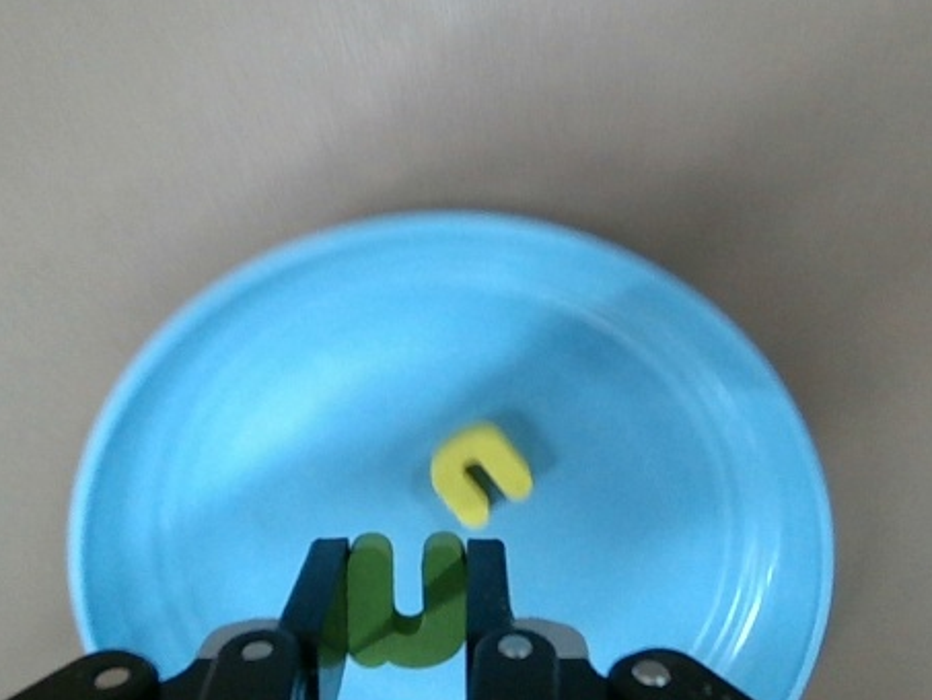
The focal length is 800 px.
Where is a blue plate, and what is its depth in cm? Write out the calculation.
Location: (280, 418)
Opposite edges: (95, 429), (821, 477)
Size in the image = sqrt((821 - 95)**2 + (477 - 429)**2) = 728 px
Real size ~ 18.2 cm
Depth = focal length * real size / size in the image = 800 * 18.2 / 728 = 20.0 cm
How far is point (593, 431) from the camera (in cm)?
21.7
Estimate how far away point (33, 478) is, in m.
0.229
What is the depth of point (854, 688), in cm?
24.3
